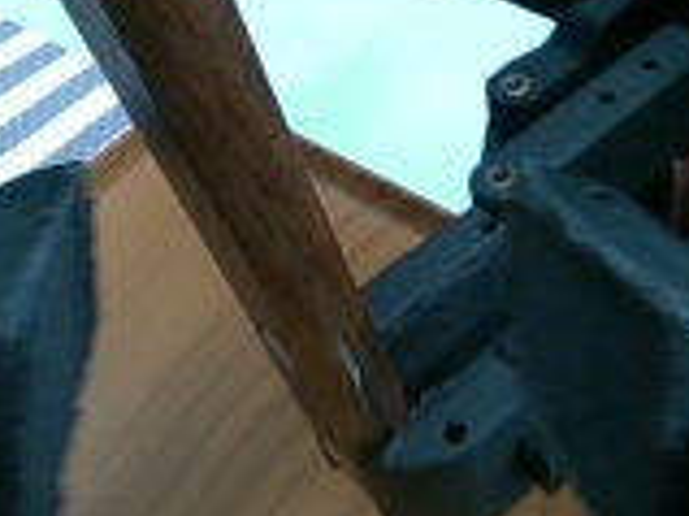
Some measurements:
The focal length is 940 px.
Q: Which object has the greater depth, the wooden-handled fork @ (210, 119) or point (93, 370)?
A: point (93, 370)
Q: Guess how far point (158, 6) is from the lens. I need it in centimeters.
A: 9.2 cm
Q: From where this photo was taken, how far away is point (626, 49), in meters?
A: 0.185 m
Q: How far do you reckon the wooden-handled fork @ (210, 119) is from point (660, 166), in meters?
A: 0.109 m
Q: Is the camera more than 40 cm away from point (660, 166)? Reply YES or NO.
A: NO
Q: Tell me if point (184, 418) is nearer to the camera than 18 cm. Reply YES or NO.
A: NO
